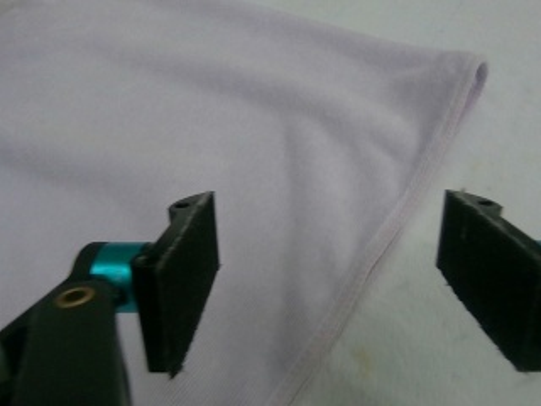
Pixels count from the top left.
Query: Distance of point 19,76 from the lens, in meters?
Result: It's about 0.266 m away.
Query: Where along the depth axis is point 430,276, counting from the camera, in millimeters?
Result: 142 mm, roughly.
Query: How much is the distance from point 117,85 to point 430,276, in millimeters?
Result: About 219 mm, straight-line.
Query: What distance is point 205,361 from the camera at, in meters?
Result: Maybe 0.137 m.
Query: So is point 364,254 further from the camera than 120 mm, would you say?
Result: yes
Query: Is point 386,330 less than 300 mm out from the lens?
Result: yes
